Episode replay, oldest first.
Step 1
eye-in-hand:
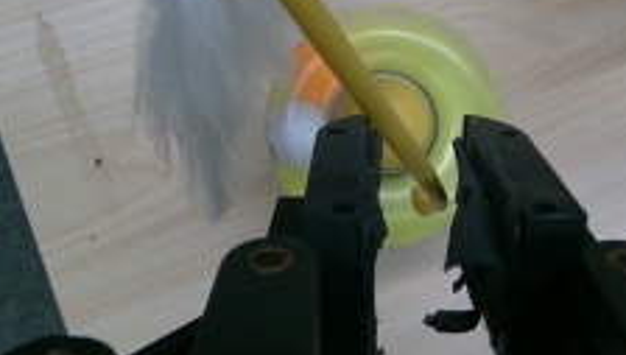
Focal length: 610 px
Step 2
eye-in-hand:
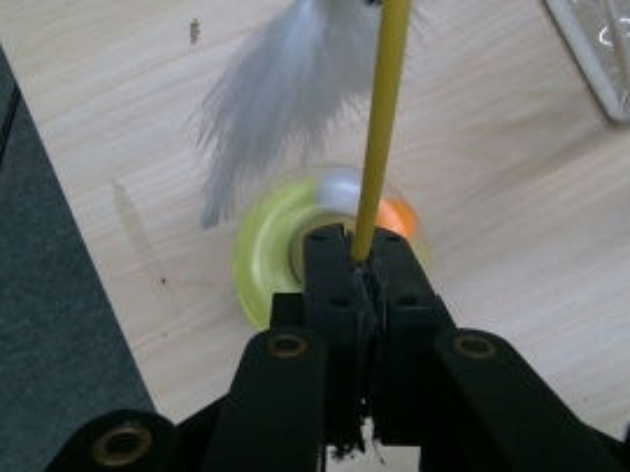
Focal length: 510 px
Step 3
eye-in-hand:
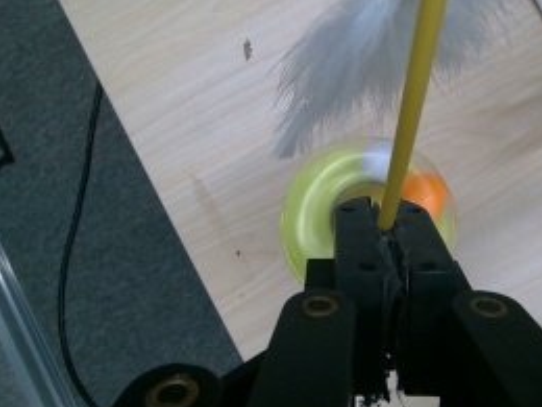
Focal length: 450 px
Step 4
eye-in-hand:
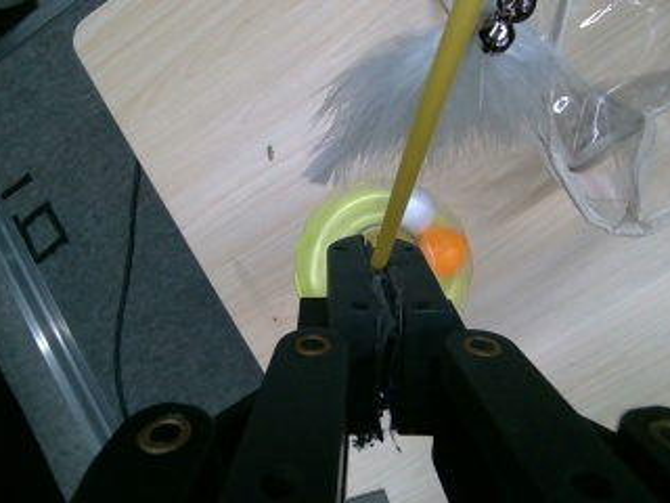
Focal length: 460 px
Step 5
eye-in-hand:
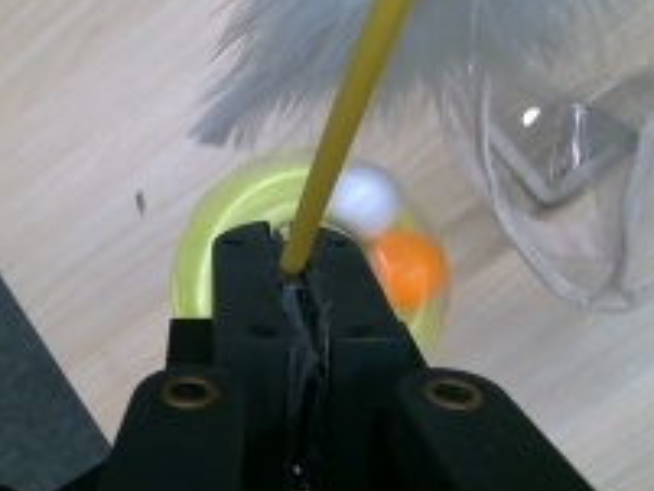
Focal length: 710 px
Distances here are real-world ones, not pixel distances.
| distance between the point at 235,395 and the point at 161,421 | 1 centimeter |
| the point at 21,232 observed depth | 47 centimeters |
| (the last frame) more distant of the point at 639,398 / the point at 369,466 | The point at 639,398 |
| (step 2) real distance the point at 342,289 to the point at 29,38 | 31 centimeters |
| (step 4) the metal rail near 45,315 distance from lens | 116 centimeters |
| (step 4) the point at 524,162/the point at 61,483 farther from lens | The point at 61,483 |
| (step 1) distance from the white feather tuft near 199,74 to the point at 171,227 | 7 centimeters |
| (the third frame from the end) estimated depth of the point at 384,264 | 9 centimeters |
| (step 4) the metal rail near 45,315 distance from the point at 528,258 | 121 centimeters |
